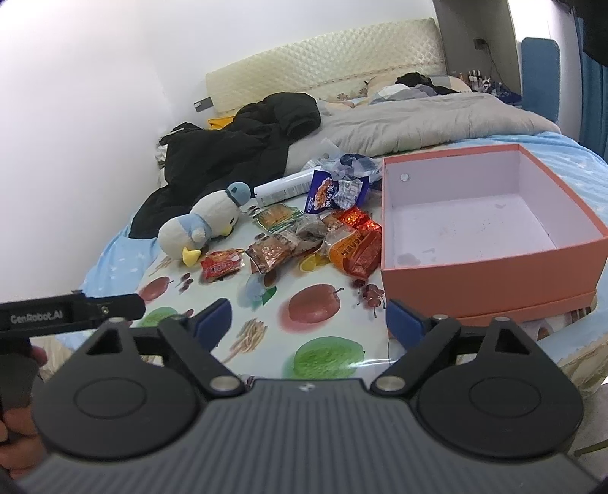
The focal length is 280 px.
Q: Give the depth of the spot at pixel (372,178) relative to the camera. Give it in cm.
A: 58.2
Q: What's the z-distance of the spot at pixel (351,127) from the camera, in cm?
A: 86.0
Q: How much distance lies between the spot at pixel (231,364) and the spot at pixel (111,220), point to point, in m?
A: 1.490
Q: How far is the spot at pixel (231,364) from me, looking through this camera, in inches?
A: 14.1
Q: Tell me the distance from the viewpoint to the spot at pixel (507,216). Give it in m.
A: 0.442
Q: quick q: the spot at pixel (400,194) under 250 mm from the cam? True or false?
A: False.
